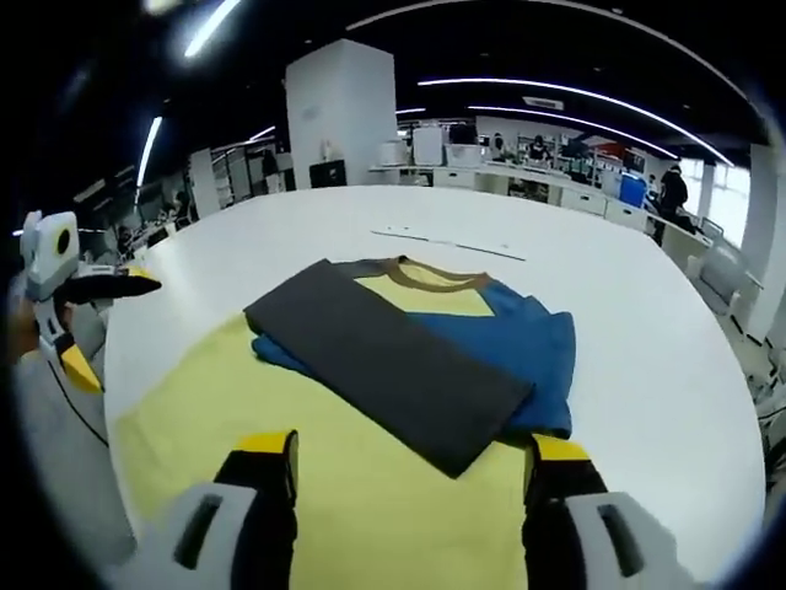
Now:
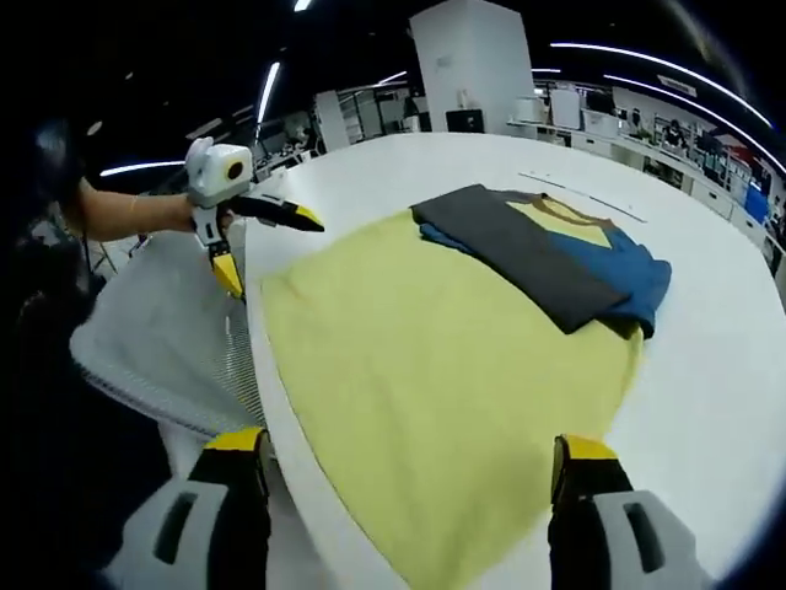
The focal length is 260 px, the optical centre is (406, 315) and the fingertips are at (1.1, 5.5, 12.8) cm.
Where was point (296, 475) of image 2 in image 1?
out of view
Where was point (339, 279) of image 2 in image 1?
[180, 429]
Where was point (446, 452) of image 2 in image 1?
out of view
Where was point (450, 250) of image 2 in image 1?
[290, 373]
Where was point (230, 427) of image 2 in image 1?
out of view
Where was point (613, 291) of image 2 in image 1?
[510, 386]
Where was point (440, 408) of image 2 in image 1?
out of view
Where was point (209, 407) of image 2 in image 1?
out of view
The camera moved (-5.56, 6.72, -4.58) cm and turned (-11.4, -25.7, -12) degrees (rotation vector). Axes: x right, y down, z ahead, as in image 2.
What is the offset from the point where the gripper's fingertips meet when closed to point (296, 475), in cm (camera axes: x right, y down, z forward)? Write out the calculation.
Match in image 1: out of view, so can't triangulate
Estimated depth ≈ 13.6 cm
Right of the camera ≈ -7.2 cm
Down from the camera ≈ 10.5 cm
Offset = (right, down, depth) - fingertips = (-7.2, 10.5, 13.6) - (1.1, 5.5, 12.8) = (-8.3, 5.0, 0.8) cm
Between the fingers? no
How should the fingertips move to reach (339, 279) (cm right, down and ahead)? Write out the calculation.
Match in image 1: (180, 429)
Lens distortion: too large to triangulate
Estimated depth ≈ 28.0 cm
Right of the camera ≈ -7.4 cm
Down from the camera ≈ -3.9 cm
Offset = (right, down, depth) - fingertips = (-7.4, -3.9, 28.0) - (1.1, 5.5, 12.8) = (-8.5, -9.4, 15.2) cm
Between the fingers? no
